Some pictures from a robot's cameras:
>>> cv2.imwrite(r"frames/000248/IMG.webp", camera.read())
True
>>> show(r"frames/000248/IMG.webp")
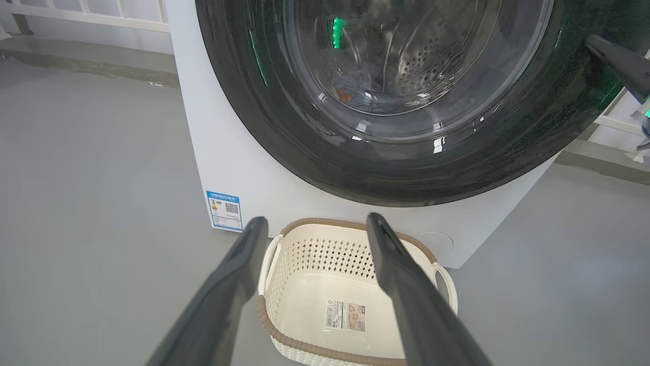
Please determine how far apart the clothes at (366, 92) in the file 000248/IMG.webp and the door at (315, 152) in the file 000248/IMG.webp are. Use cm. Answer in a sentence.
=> From the clothes at (366, 92) in the file 000248/IMG.webp to the door at (315, 152) in the file 000248/IMG.webp it is 11.4 cm.
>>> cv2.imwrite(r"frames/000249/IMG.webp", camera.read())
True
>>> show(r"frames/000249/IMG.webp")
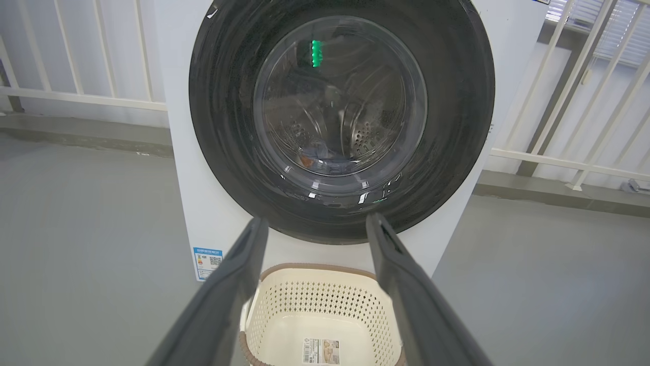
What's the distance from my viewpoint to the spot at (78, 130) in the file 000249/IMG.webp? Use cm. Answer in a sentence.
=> The spot at (78, 130) in the file 000249/IMG.webp lies at roughly 105.7 cm from the camera.
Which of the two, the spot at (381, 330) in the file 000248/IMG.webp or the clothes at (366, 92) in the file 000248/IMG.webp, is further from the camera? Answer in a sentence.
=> Of the spot at (381, 330) in the file 000248/IMG.webp and the clothes at (366, 92) in the file 000248/IMG.webp, the camera is farther from the spot at (381, 330) in the file 000248/IMG.webp.
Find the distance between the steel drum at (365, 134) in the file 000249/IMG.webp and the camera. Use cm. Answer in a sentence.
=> From where the picture was taken, the steel drum at (365, 134) in the file 000249/IMG.webp is about 45.7 cm away.
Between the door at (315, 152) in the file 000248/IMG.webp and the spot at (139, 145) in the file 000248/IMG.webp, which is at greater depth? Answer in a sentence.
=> Between the door at (315, 152) in the file 000248/IMG.webp and the spot at (139, 145) in the file 000248/IMG.webp, the greater distance from the camera belongs to the spot at (139, 145) in the file 000248/IMG.webp.
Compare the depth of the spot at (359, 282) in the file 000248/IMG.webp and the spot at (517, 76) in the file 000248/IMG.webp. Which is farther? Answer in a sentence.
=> Comparing the spot at (517, 76) in the file 000248/IMG.webp and the spot at (359, 282) in the file 000248/IMG.webp, the more distant object is the spot at (359, 282) in the file 000248/IMG.webp.
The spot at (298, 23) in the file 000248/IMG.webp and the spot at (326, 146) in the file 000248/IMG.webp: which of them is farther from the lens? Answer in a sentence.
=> Checking the spot at (298, 23) in the file 000248/IMG.webp against the spot at (326, 146) in the file 000248/IMG.webp, the farther from the camera turns out to be the spot at (326, 146) in the file 000248/IMG.webp.
